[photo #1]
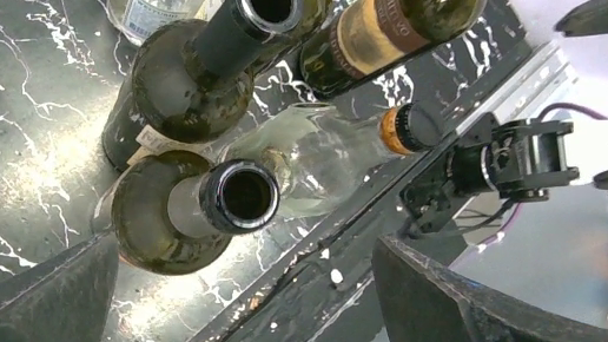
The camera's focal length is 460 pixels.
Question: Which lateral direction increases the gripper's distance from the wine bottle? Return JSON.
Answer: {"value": "right"}

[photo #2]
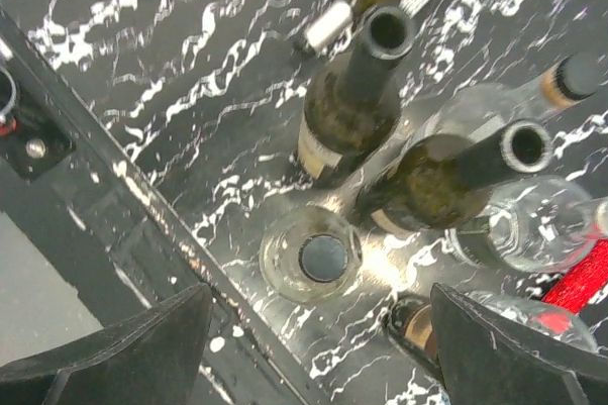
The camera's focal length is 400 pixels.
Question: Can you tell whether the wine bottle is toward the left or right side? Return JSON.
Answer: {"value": "right"}

